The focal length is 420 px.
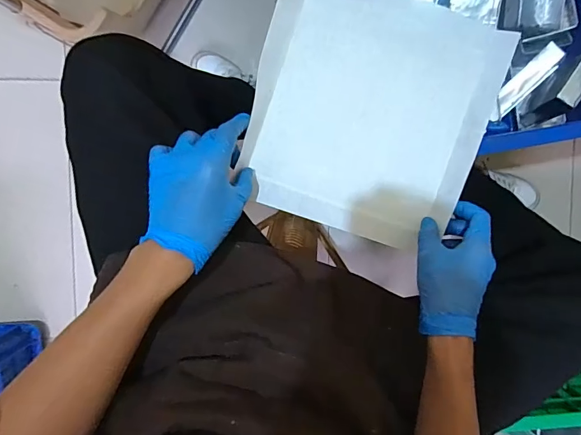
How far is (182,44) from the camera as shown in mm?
946

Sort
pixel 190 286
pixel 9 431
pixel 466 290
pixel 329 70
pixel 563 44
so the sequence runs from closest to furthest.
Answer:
pixel 9 431 → pixel 466 290 → pixel 190 286 → pixel 329 70 → pixel 563 44

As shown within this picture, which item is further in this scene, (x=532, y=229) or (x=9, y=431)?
(x=532, y=229)

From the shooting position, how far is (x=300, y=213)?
1.601 ft

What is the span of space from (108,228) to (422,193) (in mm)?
365

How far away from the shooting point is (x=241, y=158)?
453mm

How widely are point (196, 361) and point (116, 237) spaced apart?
183 mm

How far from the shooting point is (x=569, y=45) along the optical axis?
814 mm

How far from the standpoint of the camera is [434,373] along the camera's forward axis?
384mm

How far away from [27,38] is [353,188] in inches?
54.13

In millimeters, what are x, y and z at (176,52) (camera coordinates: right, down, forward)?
(-251, -371, 947)

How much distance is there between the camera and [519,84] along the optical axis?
782 millimetres

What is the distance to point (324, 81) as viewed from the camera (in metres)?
0.491

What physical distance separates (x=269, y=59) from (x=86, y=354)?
33.8cm

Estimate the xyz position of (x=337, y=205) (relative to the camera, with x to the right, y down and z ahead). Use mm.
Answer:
(58, -15, 493)

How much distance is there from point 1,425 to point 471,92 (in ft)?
1.751

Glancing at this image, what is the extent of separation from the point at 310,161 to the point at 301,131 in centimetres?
3.7

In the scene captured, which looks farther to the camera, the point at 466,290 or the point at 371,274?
the point at 371,274

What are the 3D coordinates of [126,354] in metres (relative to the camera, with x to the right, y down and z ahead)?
(-0.138, 0.117, 0.373)

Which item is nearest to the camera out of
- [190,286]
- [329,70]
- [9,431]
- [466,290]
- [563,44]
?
[9,431]

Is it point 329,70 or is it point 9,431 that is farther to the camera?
point 329,70

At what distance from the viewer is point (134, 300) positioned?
368 millimetres

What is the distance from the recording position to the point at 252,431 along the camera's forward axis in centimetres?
35.2
